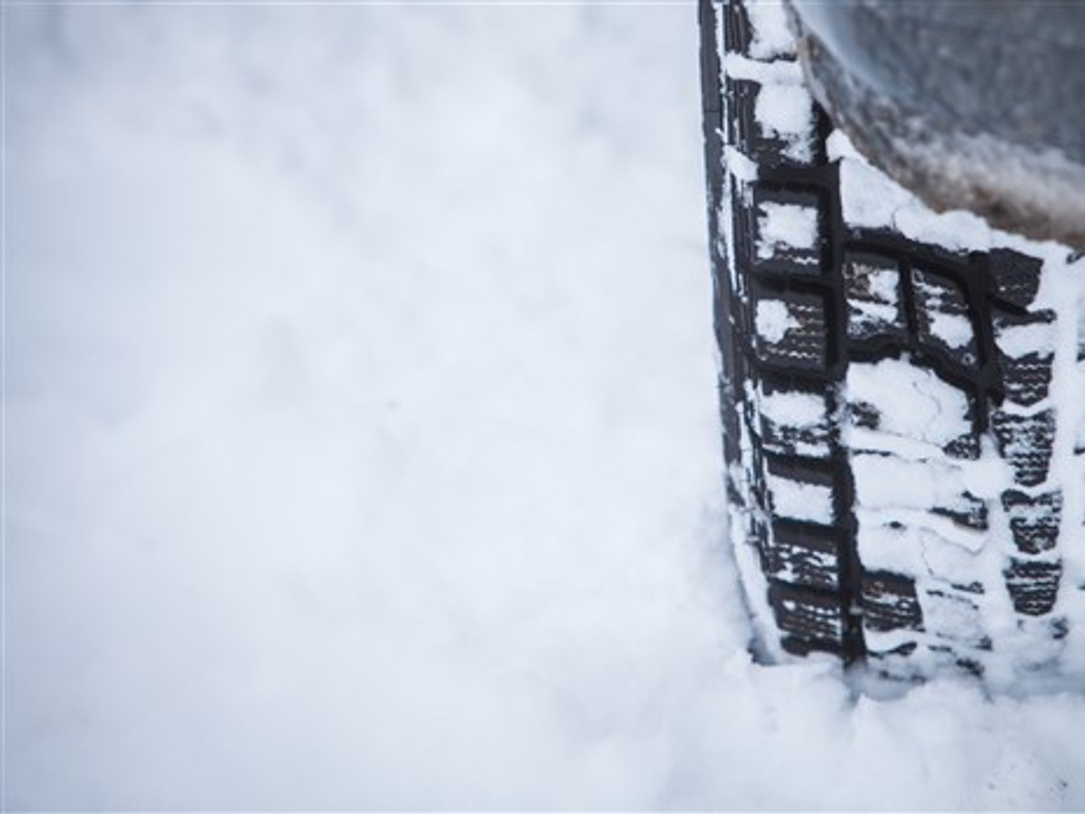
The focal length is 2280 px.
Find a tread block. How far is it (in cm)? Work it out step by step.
Pixel: (943, 316)
Edges: (917, 270), (971, 366)
Apparent span = √((971 - 917)² + (366 - 270)²) = 110 px
Actual span ≈ 3.5 cm
Distance from the camera = focal length · actual span / apparent span = 2280 · 3.5 / 110 = 72.5 cm
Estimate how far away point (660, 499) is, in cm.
94.6
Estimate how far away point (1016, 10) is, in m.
0.553
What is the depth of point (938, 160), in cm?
58.9
